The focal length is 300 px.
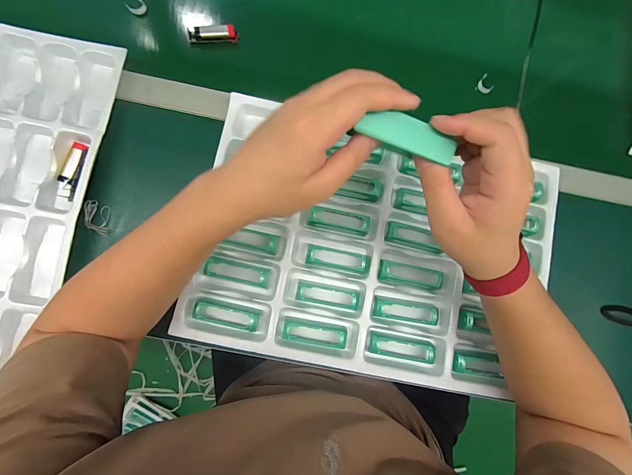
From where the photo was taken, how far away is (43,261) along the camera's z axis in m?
0.383

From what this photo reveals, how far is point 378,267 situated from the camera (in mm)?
384

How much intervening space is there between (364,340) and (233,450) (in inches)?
7.54

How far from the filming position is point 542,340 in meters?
0.275

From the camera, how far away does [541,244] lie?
396 mm

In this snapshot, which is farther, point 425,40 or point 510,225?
point 425,40

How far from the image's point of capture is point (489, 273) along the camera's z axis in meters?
0.250

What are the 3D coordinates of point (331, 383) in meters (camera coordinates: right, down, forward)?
(0.022, 0.204, 0.417)

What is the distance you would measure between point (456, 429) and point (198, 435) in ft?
1.568

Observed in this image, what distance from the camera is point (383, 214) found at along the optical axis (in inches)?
15.32

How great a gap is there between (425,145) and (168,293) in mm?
271

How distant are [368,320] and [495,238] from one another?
0.625 ft

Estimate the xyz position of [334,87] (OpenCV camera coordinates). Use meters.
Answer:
(0.012, -0.097, 0.194)

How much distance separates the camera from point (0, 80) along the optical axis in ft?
1.290

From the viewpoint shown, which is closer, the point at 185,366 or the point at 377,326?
the point at 377,326

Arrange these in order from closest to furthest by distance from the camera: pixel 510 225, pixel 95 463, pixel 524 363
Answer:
pixel 95 463
pixel 510 225
pixel 524 363

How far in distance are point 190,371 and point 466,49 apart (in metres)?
1.213

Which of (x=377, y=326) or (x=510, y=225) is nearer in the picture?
(x=510, y=225)

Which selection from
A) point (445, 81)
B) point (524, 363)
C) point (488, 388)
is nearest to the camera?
point (524, 363)

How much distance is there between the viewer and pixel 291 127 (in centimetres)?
19.5

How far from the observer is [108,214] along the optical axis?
38.9cm

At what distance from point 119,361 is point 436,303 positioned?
1.185ft

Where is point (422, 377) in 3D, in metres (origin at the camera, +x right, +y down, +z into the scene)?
(0.130, 0.170, 0.365)
